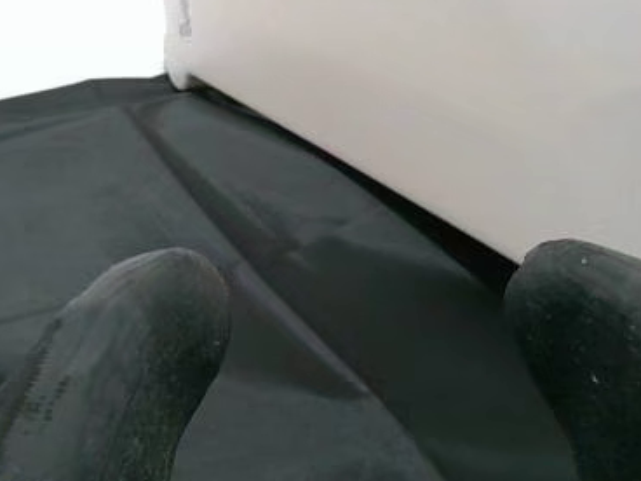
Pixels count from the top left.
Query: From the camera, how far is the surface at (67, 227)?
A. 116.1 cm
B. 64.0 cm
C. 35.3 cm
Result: C. 35.3 cm
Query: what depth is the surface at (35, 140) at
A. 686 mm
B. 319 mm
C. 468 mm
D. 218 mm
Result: C. 468 mm
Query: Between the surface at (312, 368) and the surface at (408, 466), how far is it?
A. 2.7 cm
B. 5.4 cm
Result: B. 5.4 cm
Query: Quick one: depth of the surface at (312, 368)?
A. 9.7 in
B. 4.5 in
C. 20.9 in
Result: A. 9.7 in
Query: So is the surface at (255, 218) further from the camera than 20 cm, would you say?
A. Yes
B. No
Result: A. Yes
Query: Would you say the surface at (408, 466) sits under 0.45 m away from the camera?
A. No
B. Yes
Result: B. Yes
